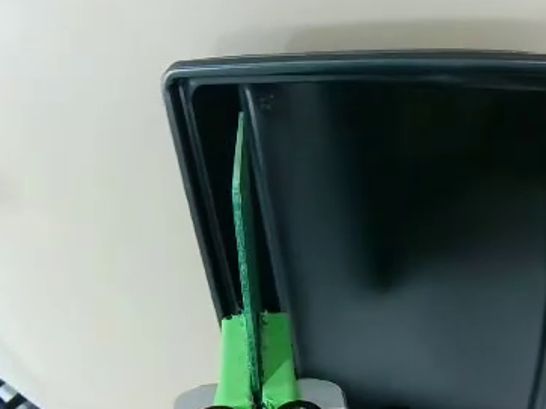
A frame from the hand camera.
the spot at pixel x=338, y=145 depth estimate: 188 millimetres
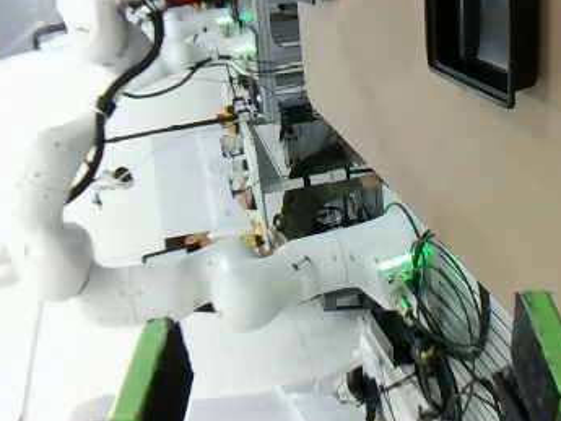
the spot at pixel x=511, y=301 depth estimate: 486 millimetres
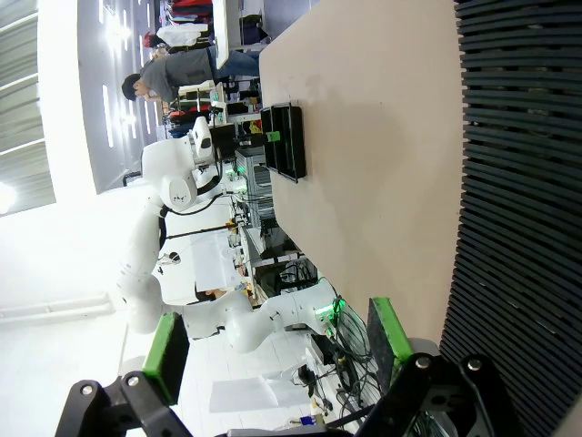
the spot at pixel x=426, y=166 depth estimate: 353 millimetres
